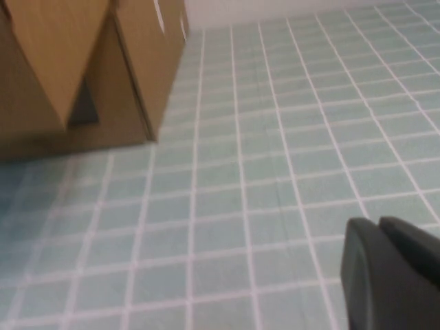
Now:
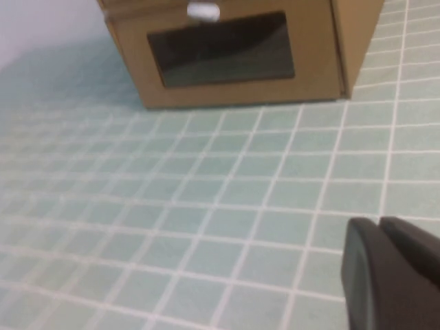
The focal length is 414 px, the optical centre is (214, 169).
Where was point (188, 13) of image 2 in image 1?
out of view
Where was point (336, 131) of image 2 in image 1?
[145, 176]
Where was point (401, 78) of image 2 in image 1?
[199, 119]
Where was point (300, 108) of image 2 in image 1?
[110, 155]
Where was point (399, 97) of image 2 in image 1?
[198, 137]
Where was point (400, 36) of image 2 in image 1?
[197, 80]
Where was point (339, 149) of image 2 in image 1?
[150, 194]
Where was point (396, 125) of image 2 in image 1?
[197, 164]
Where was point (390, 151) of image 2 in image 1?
[194, 191]
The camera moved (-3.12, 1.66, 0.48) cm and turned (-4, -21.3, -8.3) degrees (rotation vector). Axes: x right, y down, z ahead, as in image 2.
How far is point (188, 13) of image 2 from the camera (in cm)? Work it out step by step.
Match in image 1: out of view, so can't triangulate
Estimated depth ≈ 44.8 cm
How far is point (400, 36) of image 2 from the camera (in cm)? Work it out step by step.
Match in image 1: (197, 80)
Lens distortion: small
Corrected for the turn = (197, 80) rotated by (4, 21.3, 8.3) degrees = (374, 53)
Parallax in x = 374 − 400 = -26 px
Pixels from centre = 374 − 214 = 160 px
Depth = (focal length × move right − pixels from centre × move ahead) / parallax = (414 × (-3.12) − 160 × 0.48) / (-26) = (-1291.68 − 76.8) / (-26) = -1368.48 / (-26) = 52.6 cm
